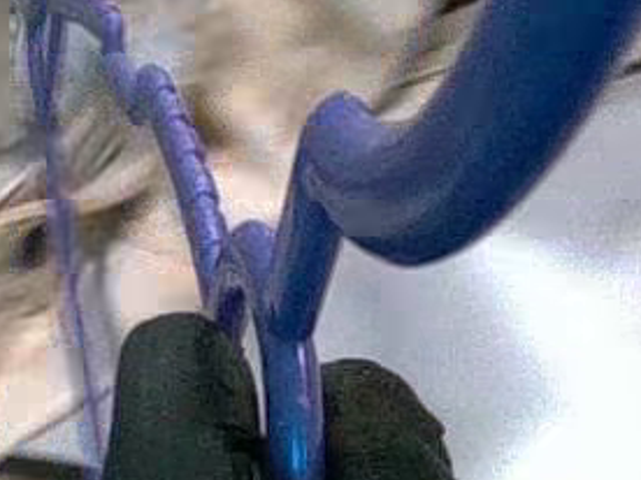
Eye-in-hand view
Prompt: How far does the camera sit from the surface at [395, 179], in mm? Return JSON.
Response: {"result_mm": 58}

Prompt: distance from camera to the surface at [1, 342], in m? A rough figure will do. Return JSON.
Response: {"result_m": 0.24}

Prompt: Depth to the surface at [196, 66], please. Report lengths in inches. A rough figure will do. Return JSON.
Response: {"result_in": 9}

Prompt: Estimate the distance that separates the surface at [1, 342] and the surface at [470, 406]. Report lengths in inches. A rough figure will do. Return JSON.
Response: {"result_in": 5}

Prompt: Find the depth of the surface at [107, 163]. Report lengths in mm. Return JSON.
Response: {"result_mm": 238}

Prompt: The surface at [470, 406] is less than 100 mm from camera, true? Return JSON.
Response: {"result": false}

